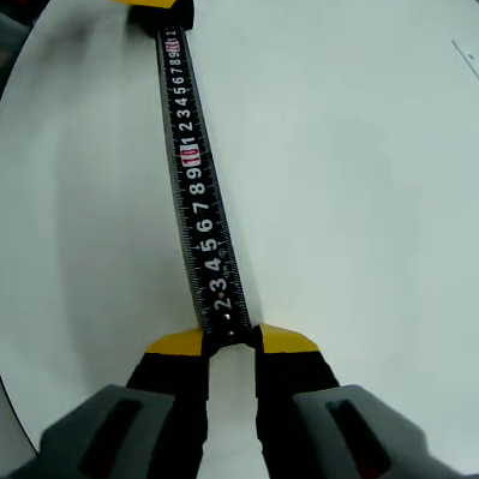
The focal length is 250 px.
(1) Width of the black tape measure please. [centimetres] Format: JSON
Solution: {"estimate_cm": 2}
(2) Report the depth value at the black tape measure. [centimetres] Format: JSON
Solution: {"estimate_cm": 12}
